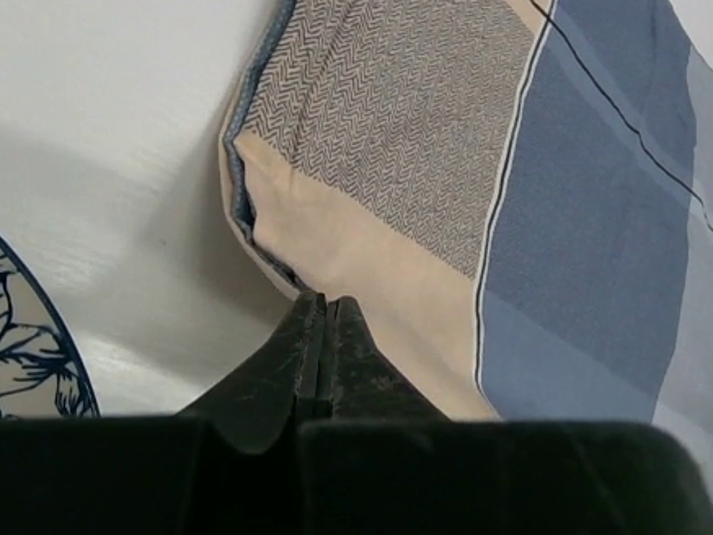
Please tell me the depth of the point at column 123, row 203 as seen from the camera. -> about 7.4 inches
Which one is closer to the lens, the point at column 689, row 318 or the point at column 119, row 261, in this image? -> the point at column 119, row 261
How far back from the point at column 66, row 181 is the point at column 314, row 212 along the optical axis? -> about 2.3 inches
